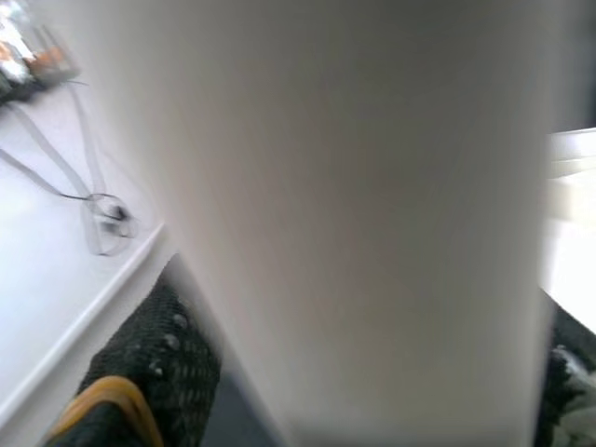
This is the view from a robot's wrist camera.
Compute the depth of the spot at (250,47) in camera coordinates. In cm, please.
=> 5
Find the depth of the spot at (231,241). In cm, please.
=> 6
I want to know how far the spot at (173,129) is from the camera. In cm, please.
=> 6
